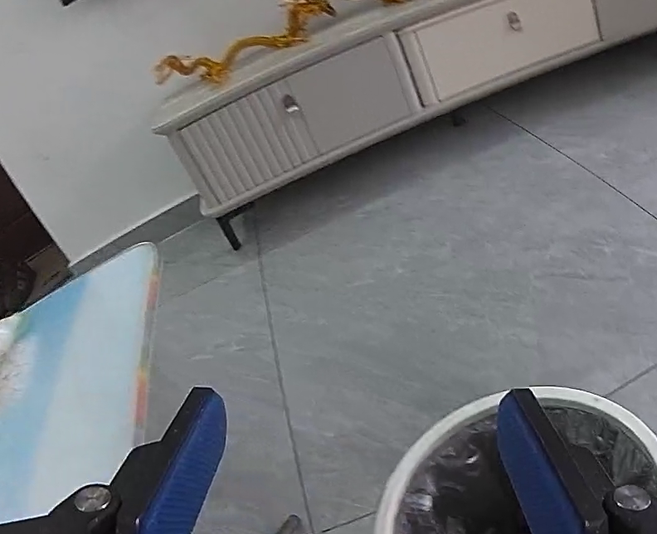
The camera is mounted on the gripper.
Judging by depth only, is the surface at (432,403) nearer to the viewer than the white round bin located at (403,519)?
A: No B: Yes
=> A
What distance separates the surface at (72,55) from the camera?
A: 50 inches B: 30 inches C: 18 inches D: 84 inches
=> A
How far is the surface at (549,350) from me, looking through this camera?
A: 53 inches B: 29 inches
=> B
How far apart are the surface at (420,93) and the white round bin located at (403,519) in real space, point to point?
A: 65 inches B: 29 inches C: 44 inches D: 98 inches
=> C
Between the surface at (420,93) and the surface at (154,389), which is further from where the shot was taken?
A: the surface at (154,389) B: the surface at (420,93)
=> B
